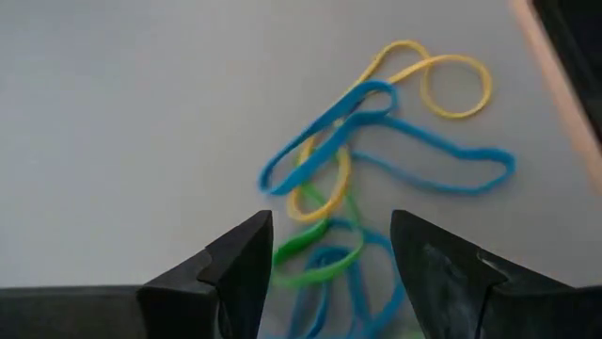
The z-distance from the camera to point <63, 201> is 0.15 meters.
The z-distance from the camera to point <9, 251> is 0.14 meters.
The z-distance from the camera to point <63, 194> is 0.15 meters.
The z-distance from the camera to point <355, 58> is 0.16 meters.
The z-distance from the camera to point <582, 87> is 0.14 meters.
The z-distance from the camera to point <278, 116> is 0.15 meters.
